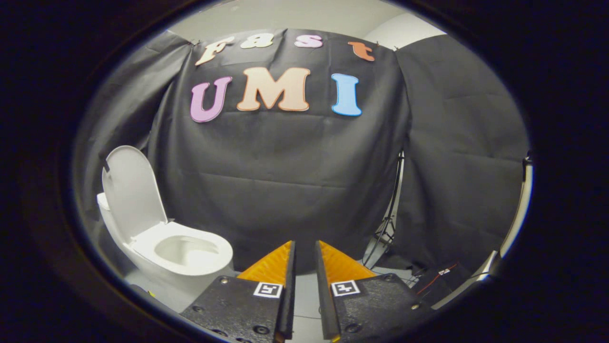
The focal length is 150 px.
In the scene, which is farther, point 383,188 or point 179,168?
point 383,188

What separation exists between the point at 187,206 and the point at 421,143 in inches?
54.29

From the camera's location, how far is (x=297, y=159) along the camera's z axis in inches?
27.25

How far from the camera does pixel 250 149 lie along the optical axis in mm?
660

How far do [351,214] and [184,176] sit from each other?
3.071 feet

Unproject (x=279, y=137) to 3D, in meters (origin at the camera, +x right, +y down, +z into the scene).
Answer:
(-0.134, -0.197, 0.673)

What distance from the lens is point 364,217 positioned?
87.6 cm

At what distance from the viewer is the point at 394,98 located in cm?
72.4

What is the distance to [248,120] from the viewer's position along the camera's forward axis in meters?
0.645

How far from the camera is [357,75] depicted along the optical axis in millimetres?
695

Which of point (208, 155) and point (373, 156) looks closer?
point (208, 155)

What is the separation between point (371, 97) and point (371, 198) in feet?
2.222

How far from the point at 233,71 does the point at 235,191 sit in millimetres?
787

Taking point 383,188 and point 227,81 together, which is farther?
point 383,188

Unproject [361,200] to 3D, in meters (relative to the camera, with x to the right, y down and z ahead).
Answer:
(0.284, 0.156, 0.788)

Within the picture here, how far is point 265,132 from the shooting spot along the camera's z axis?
0.661 meters

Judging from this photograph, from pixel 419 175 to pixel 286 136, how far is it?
0.766 meters

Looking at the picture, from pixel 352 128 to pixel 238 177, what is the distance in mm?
619

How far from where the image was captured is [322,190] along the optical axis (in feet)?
2.359

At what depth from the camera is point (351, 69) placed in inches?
26.81

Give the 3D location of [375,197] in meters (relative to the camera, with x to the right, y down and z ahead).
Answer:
(0.403, 0.154, 0.856)
